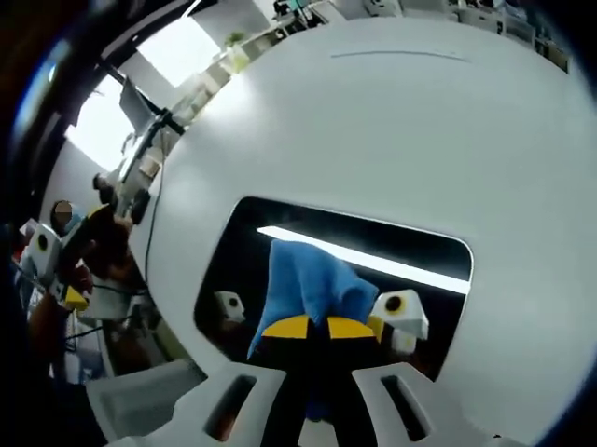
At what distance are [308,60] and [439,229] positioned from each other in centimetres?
47.5

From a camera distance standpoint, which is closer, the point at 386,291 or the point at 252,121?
the point at 386,291

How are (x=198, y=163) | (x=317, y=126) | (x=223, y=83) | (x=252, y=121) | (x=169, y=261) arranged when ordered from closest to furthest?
(x=317, y=126) < (x=169, y=261) < (x=252, y=121) < (x=198, y=163) < (x=223, y=83)

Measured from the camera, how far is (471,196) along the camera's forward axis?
0.118 metres

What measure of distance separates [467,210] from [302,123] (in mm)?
214

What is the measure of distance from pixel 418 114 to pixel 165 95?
437.5cm

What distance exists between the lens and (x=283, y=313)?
121mm

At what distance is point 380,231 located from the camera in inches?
5.41

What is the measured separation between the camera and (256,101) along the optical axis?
32.8 cm

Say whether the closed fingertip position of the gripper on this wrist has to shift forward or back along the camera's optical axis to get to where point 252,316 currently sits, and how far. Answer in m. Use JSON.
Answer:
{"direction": "forward", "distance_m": 0.025}

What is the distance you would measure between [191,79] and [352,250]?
14.966ft

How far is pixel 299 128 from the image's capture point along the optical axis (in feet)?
0.749

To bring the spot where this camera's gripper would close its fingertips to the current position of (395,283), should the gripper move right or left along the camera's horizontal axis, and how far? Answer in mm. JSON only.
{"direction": "right", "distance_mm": 46}

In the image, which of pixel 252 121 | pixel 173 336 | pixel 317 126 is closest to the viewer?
pixel 317 126

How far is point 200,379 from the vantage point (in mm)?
156

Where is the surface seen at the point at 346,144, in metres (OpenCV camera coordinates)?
(0.038, -0.086, 0.187)

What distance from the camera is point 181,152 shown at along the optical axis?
41.8cm

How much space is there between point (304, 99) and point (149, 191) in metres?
0.523

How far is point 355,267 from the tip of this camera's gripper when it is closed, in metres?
0.036

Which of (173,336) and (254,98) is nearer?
(254,98)

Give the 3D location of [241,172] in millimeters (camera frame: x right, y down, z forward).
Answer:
(-89, -74, 242)

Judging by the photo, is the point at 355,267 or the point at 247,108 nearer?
the point at 355,267

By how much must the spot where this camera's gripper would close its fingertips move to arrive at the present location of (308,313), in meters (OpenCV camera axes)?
(-0.012, -0.006, -0.020)

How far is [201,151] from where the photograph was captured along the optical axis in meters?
0.344

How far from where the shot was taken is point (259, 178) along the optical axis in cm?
22.1

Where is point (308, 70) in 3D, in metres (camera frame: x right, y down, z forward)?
(-0.002, -0.328, 0.312)

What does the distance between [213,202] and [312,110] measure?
186 millimetres
